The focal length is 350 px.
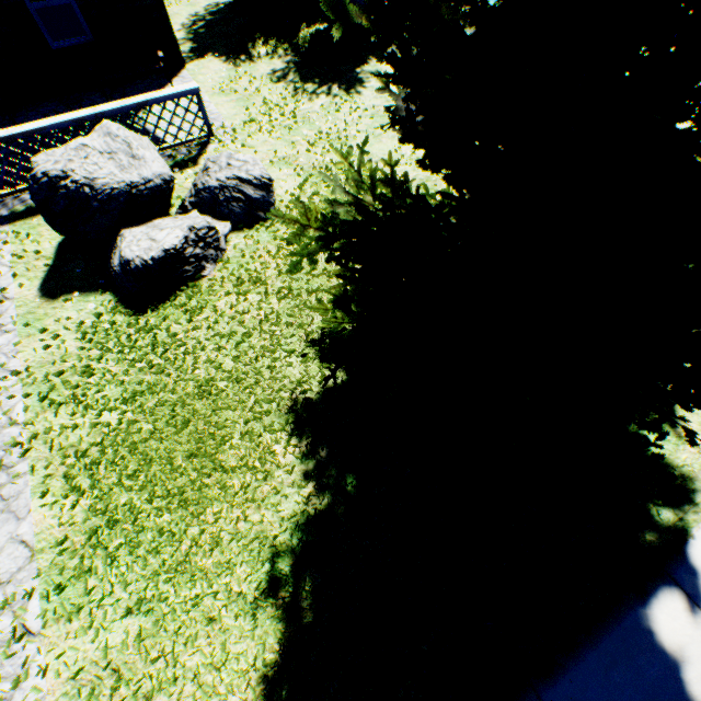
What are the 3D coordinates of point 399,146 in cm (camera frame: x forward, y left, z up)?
(803, -112, 468)

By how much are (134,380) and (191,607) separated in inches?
114

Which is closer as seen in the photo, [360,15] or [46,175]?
[360,15]

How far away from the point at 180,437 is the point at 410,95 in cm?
438

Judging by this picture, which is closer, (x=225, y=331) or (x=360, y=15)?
(x=360, y=15)

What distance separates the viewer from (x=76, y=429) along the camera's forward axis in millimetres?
4562

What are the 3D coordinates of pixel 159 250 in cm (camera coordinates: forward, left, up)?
(542, 296, 155)

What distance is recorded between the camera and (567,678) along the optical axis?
3119mm

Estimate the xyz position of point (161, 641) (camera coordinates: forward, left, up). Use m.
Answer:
(3.35, 1.80, -2.78)

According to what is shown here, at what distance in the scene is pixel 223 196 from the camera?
6.37 meters

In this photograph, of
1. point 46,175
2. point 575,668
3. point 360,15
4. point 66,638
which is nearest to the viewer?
point 360,15

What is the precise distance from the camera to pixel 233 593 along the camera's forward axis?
3.59 m

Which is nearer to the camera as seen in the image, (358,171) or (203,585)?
(203,585)

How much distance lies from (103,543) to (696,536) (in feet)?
20.8

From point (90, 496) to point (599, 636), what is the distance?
18.1 ft

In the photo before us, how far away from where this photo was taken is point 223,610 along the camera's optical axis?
11.5 ft

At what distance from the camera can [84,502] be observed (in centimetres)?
409

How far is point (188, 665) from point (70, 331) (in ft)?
15.7

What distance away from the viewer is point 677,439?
4.32 meters

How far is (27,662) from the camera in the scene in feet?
10.9

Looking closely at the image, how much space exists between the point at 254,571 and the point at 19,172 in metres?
8.94

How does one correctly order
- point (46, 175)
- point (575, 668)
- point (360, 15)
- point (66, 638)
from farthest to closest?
point (46, 175), point (66, 638), point (575, 668), point (360, 15)

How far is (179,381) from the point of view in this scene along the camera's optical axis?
15.9 feet
